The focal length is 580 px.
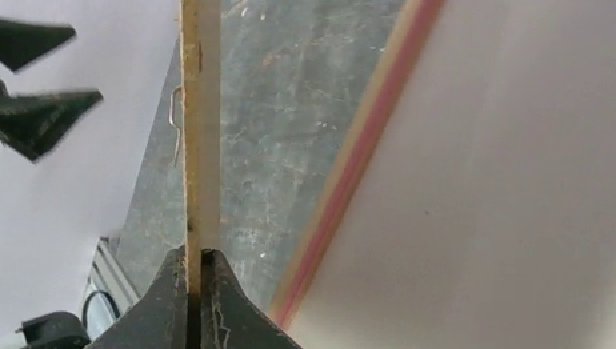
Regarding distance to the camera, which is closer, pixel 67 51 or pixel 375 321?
pixel 375 321

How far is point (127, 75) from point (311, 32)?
0.427m

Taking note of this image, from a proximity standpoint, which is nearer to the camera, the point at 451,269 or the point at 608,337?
the point at 608,337

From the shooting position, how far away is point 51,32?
1.726 feet

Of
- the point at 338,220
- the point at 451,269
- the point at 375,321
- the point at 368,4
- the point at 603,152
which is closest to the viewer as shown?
the point at 603,152

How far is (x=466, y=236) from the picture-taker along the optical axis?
1.196 feet

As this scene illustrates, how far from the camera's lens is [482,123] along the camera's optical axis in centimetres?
37.3

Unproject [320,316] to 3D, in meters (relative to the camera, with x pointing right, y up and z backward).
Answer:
(0.009, -0.110, -0.450)

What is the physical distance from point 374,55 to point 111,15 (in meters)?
0.515

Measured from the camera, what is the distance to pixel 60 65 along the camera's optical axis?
0.804 m

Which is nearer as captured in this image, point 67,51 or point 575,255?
point 575,255

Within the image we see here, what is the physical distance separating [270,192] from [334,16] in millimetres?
165

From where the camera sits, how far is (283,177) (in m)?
0.529

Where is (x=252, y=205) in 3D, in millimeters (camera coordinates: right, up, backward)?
(-55, -31, -560)

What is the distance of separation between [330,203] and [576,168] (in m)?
0.175

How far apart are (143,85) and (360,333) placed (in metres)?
0.602

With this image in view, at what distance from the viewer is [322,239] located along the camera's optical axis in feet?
1.490

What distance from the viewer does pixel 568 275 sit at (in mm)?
313

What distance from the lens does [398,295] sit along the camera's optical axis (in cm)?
39.6

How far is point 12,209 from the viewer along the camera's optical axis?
0.821 metres

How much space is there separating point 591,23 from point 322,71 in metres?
0.226

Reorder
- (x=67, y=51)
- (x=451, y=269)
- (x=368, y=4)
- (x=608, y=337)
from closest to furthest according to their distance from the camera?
(x=608, y=337), (x=451, y=269), (x=368, y=4), (x=67, y=51)

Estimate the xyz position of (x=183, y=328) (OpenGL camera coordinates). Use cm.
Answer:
(-2.0, -2.5, -9.2)
